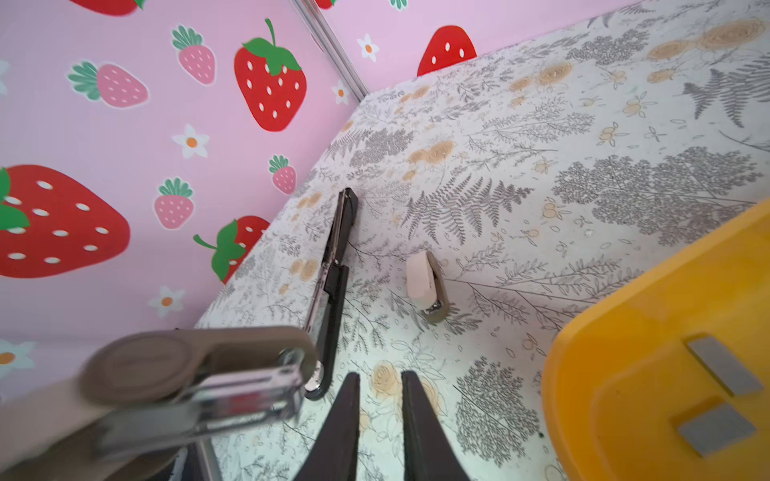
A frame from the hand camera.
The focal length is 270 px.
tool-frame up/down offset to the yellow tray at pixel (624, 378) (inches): 2.4 down
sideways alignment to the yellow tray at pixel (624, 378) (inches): 5.9 right
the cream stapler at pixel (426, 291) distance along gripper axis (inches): 5.0
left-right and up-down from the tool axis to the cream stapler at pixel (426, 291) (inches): 1.7 right and 2.4 down
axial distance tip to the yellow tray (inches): 1.8
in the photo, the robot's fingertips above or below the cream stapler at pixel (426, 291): below
